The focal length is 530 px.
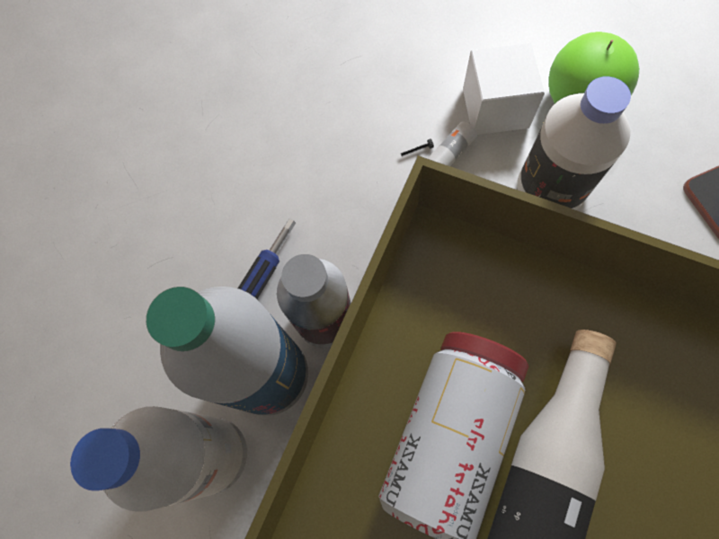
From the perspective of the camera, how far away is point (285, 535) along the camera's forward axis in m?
0.410

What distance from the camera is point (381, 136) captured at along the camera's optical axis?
525 mm

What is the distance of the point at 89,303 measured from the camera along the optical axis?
1.587ft

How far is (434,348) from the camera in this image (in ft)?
1.481

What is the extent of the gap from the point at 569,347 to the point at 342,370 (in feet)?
0.630

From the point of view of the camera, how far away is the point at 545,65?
1.780 feet

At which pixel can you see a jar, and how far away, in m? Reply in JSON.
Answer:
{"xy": [456, 437], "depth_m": 0.359}

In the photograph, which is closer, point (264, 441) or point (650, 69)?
point (264, 441)

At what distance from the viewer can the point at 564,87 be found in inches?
18.79

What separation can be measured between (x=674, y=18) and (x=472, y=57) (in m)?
0.247

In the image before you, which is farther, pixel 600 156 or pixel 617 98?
pixel 600 156

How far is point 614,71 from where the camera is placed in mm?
456

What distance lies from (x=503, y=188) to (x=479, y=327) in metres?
0.121

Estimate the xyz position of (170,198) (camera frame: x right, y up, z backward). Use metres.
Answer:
(-0.184, 0.070, -0.515)

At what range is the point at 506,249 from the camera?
477 millimetres

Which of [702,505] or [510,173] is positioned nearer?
[702,505]

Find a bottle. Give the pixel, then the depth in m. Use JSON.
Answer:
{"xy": [313, 298], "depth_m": 0.354}

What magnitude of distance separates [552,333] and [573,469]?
12.3cm

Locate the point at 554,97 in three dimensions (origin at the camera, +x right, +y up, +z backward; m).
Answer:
(0.183, 0.162, -0.497)
